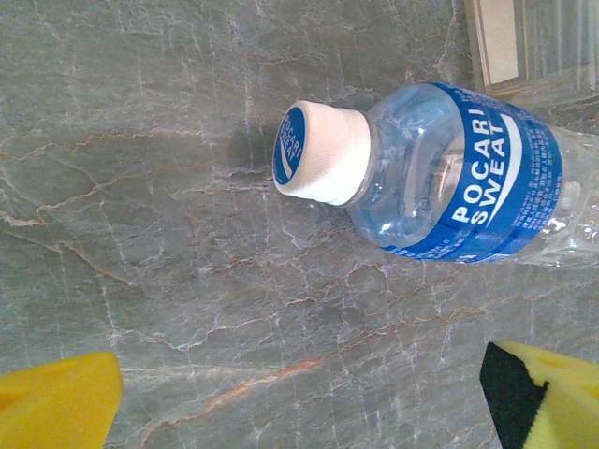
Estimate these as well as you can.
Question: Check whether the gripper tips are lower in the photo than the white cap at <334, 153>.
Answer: yes

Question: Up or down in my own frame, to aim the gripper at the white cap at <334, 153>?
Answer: up

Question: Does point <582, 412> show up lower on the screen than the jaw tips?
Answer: yes

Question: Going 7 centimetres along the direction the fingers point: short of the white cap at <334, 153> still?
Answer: no

